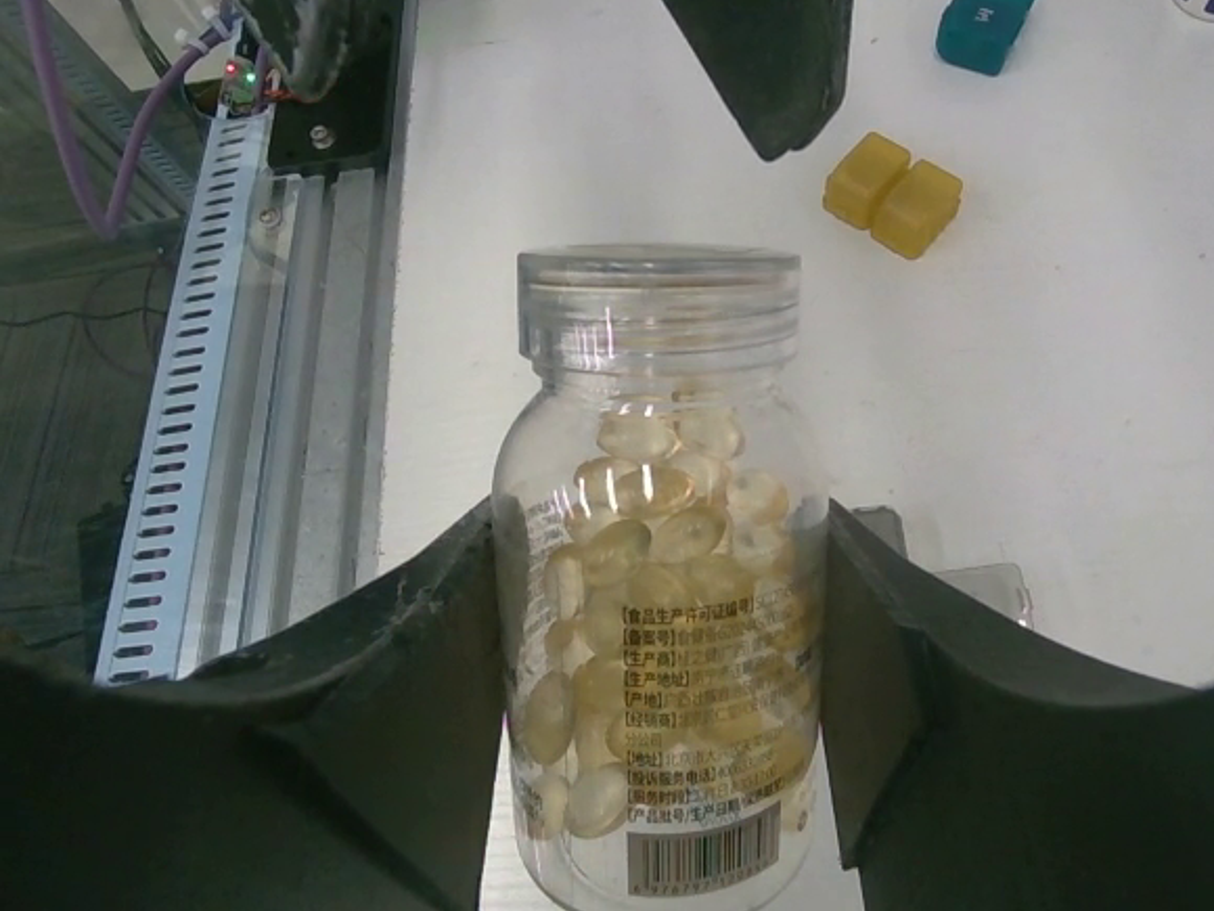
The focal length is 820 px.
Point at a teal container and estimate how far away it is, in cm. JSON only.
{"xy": [988, 15], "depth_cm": 43.0}
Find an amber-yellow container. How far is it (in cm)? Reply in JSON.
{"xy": [894, 193], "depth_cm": 39.1}
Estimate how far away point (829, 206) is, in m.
0.410
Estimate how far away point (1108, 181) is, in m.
0.406
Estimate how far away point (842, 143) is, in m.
0.433
